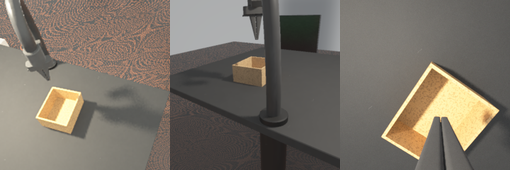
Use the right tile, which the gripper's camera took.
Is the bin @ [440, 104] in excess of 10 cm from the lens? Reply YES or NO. YES
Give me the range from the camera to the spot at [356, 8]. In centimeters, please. 31.1 cm, roughly.
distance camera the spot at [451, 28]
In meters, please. Maybe 0.305 m.
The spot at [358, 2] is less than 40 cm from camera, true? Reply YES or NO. YES
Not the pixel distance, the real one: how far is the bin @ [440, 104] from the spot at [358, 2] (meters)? Looks like 0.298 m.
